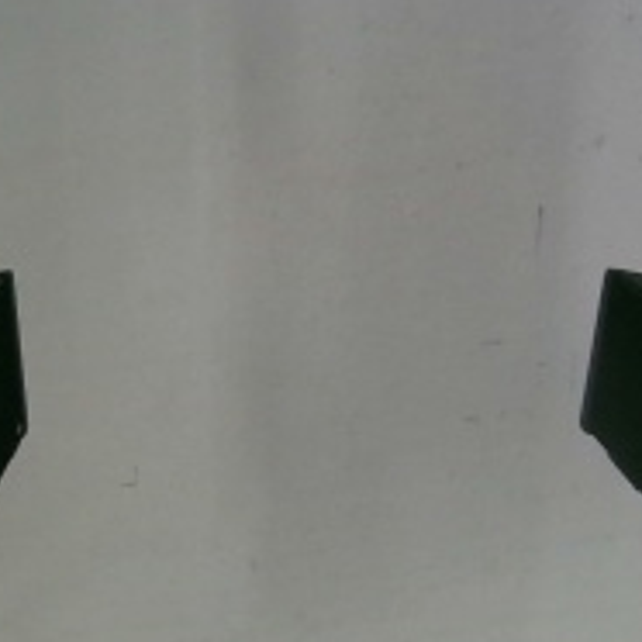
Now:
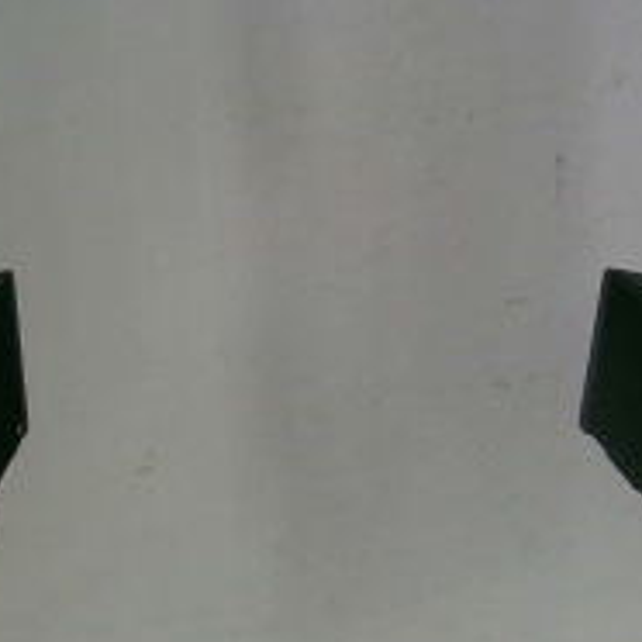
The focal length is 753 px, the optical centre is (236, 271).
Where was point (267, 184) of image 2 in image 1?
[262, 220]
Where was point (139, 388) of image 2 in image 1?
[129, 406]
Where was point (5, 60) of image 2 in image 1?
[17, 88]
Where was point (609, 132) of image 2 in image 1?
[588, 188]
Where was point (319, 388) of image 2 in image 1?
[301, 414]
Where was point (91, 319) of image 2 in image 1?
[86, 338]
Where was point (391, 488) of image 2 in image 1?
[365, 511]
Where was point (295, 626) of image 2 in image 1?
[265, 638]
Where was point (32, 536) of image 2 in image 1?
[18, 542]
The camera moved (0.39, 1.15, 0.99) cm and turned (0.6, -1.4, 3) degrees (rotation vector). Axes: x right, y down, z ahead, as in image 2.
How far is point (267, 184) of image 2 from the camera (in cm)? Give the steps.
Same point in image 1: (262, 220)
Lens distortion: small
Corrected for the turn = (262, 220) rotated by (-0.6, 1.4, -3) degrees = (278, 226)
Shift in y = 226 - 184 = 42 px
Pixels from centre = 226 - 271 = -45 px
Depth = (focal length * move down - pixels from centre * move ahead) / shift = (753 * 1.15 - (-45) * 0.99) / 42 = (865.95 - (-44.55)) / 42 = 910.5 / 42 = 21.7 cm
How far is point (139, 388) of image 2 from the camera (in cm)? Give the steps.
Same point in image 1: (129, 406)
Lens distortion: small
Corrected for the turn = (129, 406) rotated by (-0.6, 1.4, -3) degrees = (155, 419)
Shift in y = 419 - 388 = 31 px
Pixels from centre = 419 - 271 = 148 px
Depth = (focal length * move down - pixels from centre * move ahead) / shift = (753 * 1.15 - 148 * 0.99) / 31 = (865.95 - 146.52) / 31 = 719.43 / 31 = 23.2 cm
